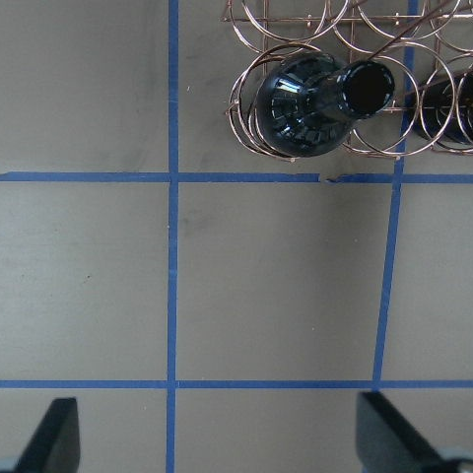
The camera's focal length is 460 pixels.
What's the horizontal offset of the wine bottle @ <310, 101> from the tool tip in this view?
Right by 6.6 centimeters

would 30 centimeters of forward travel leave the gripper short of the wine bottle @ <310, 101>
True or false?
False

In the gripper's frame of reference, is the wine bottle @ <310, 101> up or down from the jaws' axis, and how much?
Up by 12.9 centimeters

